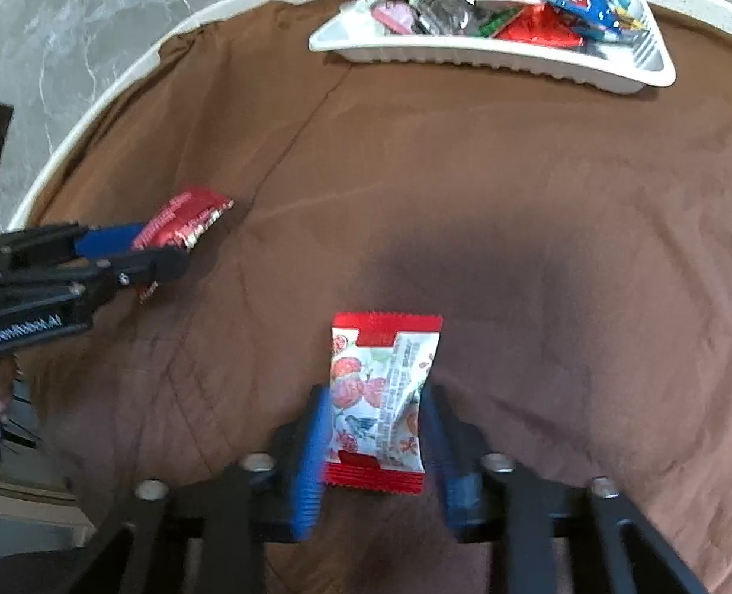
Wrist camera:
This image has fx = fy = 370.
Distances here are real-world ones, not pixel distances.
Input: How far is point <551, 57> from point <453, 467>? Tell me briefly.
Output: 21.8 cm or so.
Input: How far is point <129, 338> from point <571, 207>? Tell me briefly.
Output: 26.5 cm or so.
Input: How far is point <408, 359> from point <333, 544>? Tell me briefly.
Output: 8.0 cm or so.
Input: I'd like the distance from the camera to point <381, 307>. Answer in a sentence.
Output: I'd say 15.7 cm.
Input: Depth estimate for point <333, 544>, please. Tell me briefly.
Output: Depth: 11.8 cm.
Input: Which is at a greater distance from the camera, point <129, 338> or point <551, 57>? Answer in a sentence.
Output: Point <129, 338> is more distant.
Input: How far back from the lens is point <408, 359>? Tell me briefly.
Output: Looks like 12.3 cm.
